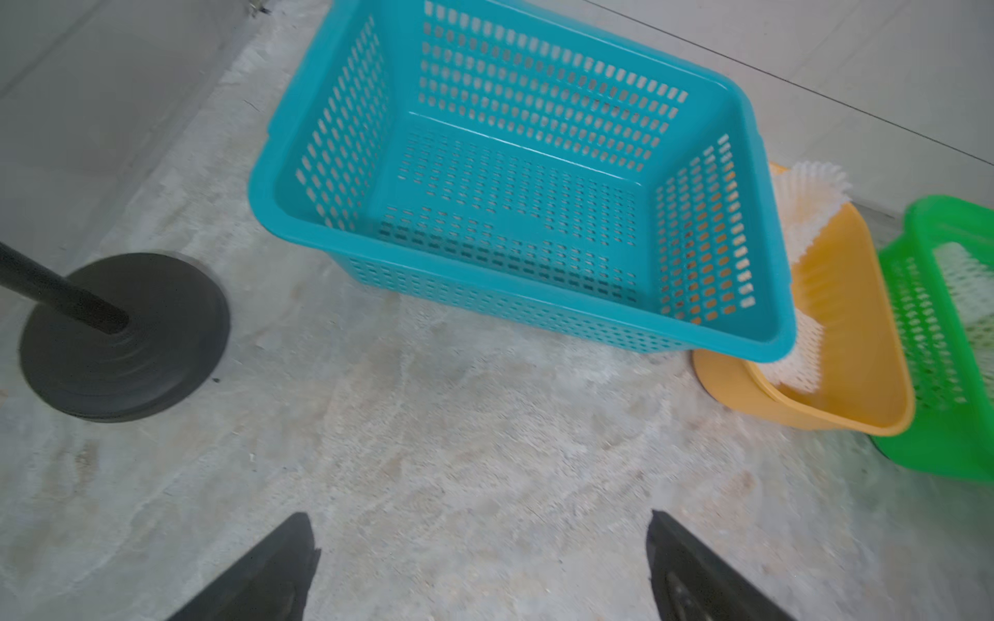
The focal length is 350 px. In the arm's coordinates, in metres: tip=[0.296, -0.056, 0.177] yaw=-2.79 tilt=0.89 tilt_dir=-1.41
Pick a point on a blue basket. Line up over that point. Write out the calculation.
Blue basket: at (528, 294)
Where the gripper would land: (433, 498)
Gap right in the picture ≈ 0.040 m
Gap up in the picture ≈ 0.100 m
Picture right, in the arm's axes = (cos(yaw), sin(yaw)) = (cos(-2.79), sin(-2.79)) = (-0.939, -0.344)
Picture up, in the arm's axes = (-sin(yaw), cos(yaw)) = (0.344, -0.939)
Move = gap right × picture right + gap up × picture up = 0.040 × (-0.939, -0.344) + 0.100 × (0.344, -0.939) = (-0.003, -0.108) m
Target = tip + move = (0.296, -0.056) + (-0.003, -0.108) = (0.293, -0.164) m
Length of the move = √((-0.003)² + (-0.108)²) = 0.108 m
Lined up before the move (within 0.02 m)? 0.108 ≥ 0.02, so no
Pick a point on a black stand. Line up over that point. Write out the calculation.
Black stand: at (123, 339)
Where the gripper would land: (433, 498)
Gap right in the picture ≈ -0.207 m
Gap up in the picture ≈ 0.093 m
Picture right, in the arm's axes = (cos(yaw), sin(yaw)) = (cos(-2.79), sin(-2.79)) = (-0.939, -0.344)
Picture up, in the arm's axes = (-sin(yaw), cos(yaw)) = (0.344, -0.939)
Move = gap right × picture right + gap up × picture up = -0.207 × (-0.939, -0.344) + 0.093 × (0.344, -0.939) = (0.226, -0.016) m
Target = tip + move = (0.296, -0.056) + (0.226, -0.016) = (0.522, -0.072) m
Length of the move = √(0.226² + (-0.016)²) = 0.227 m
Lined up before the move (within 0.02 m)? 0.227 ≥ 0.02, so no
